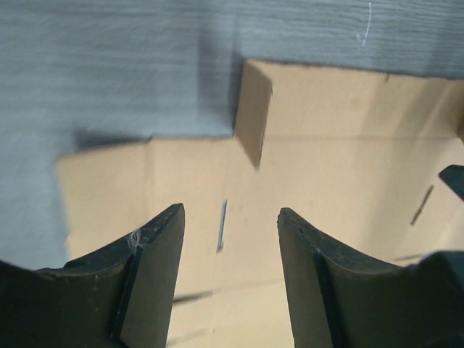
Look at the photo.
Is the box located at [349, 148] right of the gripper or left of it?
right
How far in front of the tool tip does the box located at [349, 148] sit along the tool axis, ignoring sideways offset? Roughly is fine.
0.11 meters
